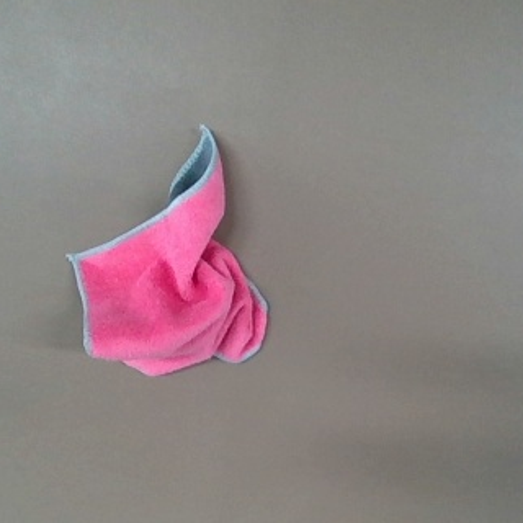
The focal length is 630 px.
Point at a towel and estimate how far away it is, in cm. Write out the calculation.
Position in the image: (170, 281)
Opposite edges: (79, 287), (220, 245)
Apparent span = sqrt((220 - 79)^2 + (287 - 245)^2) = 147 px
Actual span: about 12.6 cm
Depth = focal length * actual span / apparent span = 630 * 12.6 / 147 = 54.0 cm
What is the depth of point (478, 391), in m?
0.567
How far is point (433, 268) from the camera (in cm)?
54.2
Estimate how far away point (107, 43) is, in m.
0.503
